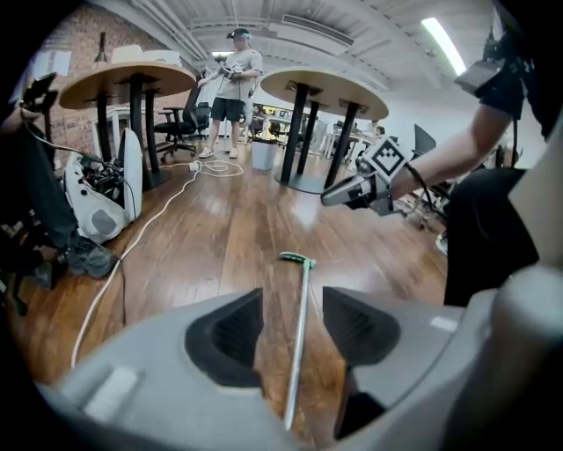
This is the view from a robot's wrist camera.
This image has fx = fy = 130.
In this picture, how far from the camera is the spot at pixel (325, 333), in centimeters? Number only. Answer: 26.4
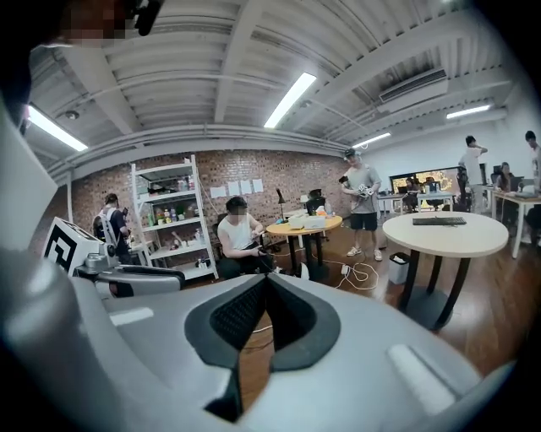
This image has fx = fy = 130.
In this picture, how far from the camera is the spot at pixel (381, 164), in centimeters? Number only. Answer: 319.3
